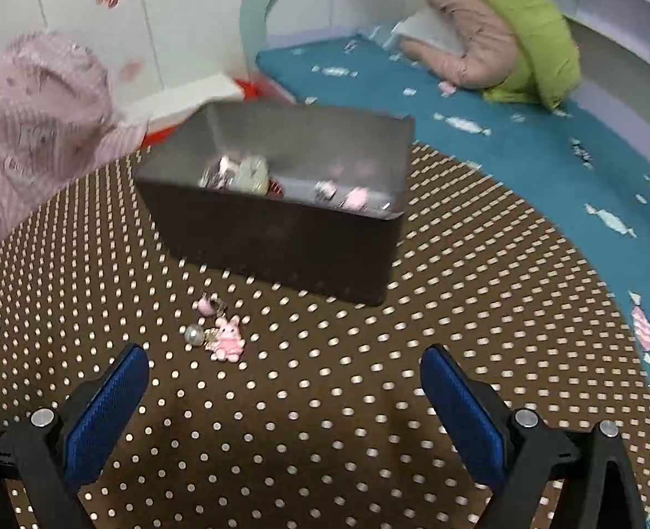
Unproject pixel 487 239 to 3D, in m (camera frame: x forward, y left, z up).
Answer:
(0.220, -0.115, 0.016)

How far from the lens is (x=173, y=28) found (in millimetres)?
1004

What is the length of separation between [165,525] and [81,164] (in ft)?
3.737

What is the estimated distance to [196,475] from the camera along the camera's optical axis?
5.07 inches

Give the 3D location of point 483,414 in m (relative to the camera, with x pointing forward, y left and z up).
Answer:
(0.076, -0.043, -0.039)

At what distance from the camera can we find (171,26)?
0.994 metres

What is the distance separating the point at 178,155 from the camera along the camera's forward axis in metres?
0.195

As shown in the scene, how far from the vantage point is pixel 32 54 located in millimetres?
570

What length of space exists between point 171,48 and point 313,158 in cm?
129.1

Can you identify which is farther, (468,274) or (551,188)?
(551,188)

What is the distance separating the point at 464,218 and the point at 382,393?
142 mm

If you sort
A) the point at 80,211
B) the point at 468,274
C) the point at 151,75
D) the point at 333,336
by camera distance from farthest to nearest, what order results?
the point at 151,75 > the point at 80,211 > the point at 468,274 > the point at 333,336

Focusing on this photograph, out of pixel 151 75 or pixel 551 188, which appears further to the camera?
pixel 151 75

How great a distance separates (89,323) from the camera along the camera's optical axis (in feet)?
0.588

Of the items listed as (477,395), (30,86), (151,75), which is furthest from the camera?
(151,75)

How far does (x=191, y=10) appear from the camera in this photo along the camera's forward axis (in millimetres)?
982

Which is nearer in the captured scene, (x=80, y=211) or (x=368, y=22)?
(x=80, y=211)

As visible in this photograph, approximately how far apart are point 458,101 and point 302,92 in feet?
1.701

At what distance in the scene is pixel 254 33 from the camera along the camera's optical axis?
1.159m

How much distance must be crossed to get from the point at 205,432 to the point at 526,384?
0.170 metres

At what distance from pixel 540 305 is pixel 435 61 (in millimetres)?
1195

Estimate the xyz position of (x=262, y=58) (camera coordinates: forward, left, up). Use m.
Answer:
(1.200, 0.237, 0.846)

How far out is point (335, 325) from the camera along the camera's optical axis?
0.598ft
